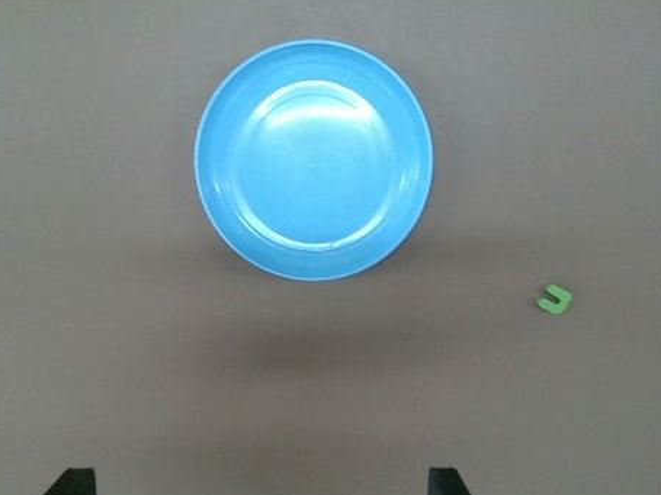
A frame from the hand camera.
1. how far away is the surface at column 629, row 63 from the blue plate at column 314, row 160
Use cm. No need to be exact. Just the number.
27
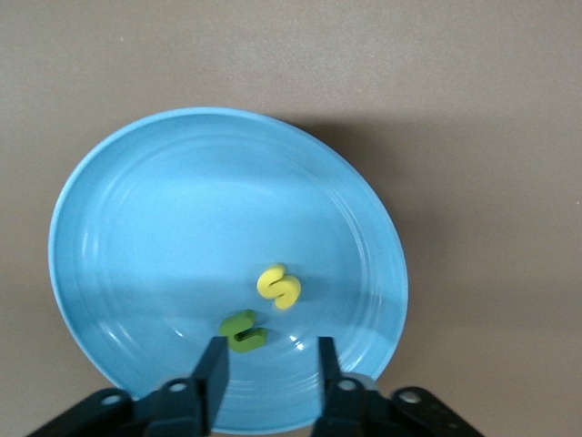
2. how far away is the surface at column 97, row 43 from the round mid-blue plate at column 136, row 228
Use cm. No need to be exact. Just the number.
10
